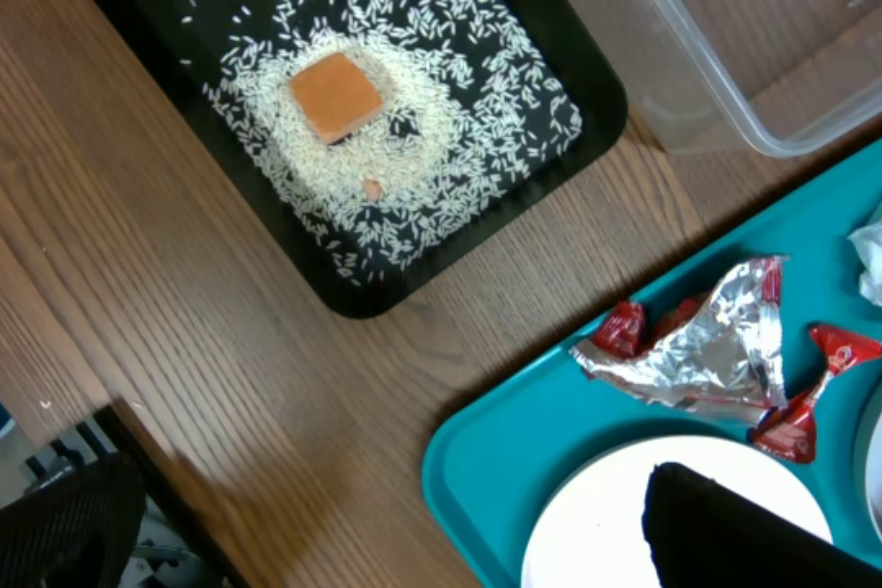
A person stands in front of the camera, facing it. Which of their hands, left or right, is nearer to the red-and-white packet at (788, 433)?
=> Left
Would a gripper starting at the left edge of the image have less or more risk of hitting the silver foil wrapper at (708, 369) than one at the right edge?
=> Less
